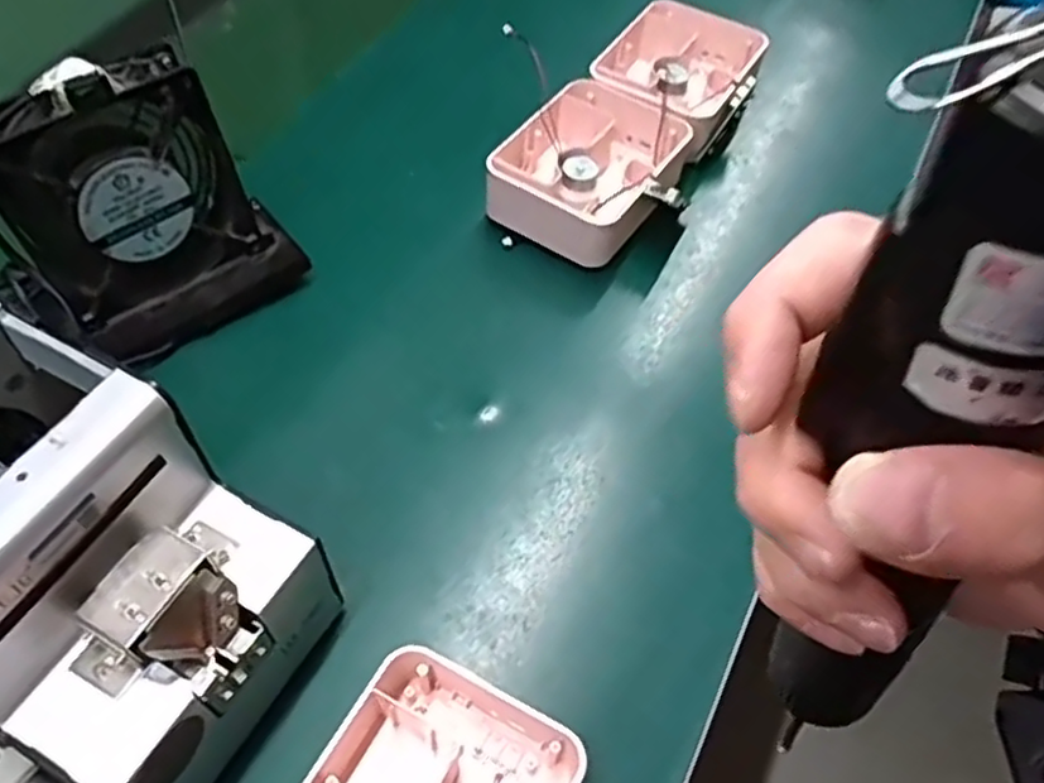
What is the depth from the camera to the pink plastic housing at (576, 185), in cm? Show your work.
Opposite edges: (520, 126), (669, 201)
Actual span parallel to the image plane ≈ 11.6 cm
Span in the image = √((669 - 520)² + (201 - 126)²) = 167 px
Focal length ≈ 790 px
Distance = focal length × actual span / span in the image = 790 × 11.6 / 167 = 54.9 cm
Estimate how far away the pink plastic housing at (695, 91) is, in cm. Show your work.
Opposite edges: (614, 39), (726, 141)
Actual span parallel to the image plane ≈ 11.6 cm
Span in the image = √((726 - 614)² + (141 - 39)²) = 151 px
Distance = focal length × actual span / span in the image = 790 × 11.6 / 151 = 60.7 cm
